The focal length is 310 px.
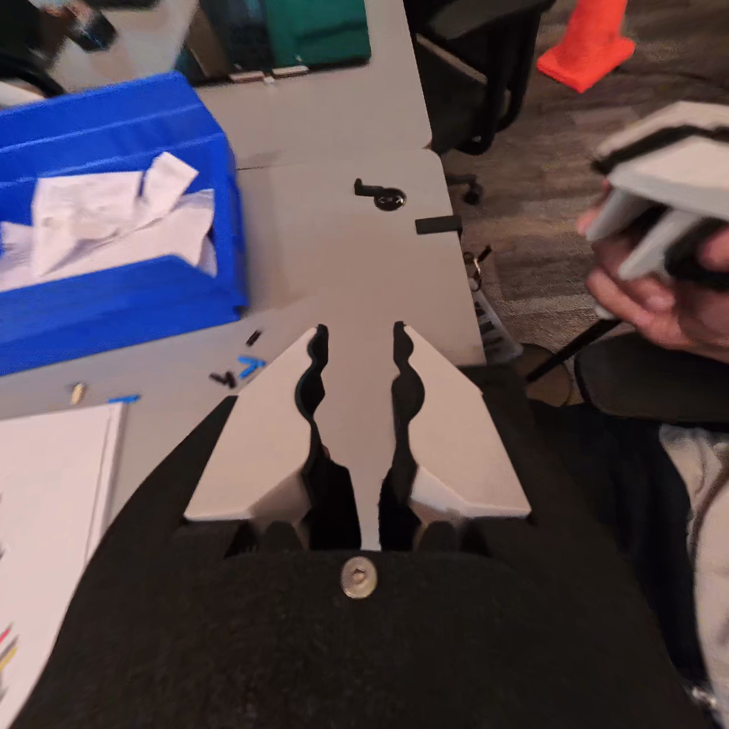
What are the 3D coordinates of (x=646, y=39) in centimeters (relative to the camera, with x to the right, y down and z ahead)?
(142.0, -163.4, 153.8)

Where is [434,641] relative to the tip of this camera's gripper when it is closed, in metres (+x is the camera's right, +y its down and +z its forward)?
(0.010, 0.053, -0.110)

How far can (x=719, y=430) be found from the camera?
0.30m

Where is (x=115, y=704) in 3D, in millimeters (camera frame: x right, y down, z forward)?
(-31, 42, 38)

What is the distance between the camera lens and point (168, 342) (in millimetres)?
288

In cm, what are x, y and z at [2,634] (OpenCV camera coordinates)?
(-24.7, 18.4, 20.8)

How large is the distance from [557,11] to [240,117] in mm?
2394

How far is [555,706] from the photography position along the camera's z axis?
0.125 feet

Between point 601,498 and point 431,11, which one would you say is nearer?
point 601,498

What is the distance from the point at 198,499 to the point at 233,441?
0.02 meters

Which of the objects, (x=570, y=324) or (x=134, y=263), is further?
(x=570, y=324)

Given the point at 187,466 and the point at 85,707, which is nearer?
the point at 85,707

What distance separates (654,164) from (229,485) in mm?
168

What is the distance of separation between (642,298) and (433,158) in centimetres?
27.2

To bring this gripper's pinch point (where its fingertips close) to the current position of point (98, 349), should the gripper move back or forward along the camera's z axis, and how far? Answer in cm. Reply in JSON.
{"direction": "forward", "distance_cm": 12.9}

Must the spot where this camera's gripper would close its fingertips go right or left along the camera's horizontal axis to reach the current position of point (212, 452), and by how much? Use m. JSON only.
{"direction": "left", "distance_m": 0.038}

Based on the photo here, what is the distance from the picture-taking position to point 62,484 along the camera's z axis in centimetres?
24.3

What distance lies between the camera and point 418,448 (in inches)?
3.04

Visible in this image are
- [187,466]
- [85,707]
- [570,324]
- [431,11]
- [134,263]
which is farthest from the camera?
[570,324]

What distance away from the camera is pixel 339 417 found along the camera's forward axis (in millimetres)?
250

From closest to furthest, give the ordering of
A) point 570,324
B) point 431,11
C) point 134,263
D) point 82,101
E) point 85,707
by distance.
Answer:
1. point 85,707
2. point 134,263
3. point 82,101
4. point 431,11
5. point 570,324

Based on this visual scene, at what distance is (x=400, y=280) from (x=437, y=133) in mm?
609

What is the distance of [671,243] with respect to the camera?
0.14 metres

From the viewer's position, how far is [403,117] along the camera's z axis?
38.7 cm

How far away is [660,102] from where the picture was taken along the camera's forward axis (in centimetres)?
136.9

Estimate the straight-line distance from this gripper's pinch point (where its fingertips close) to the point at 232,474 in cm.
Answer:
9.6

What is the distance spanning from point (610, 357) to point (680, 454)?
0.13 metres
